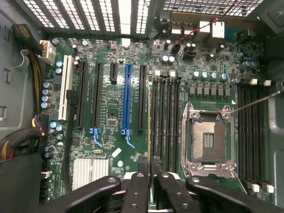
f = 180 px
* **the empty processor socket seen at (209, 139) measured width:** 0.047 m.
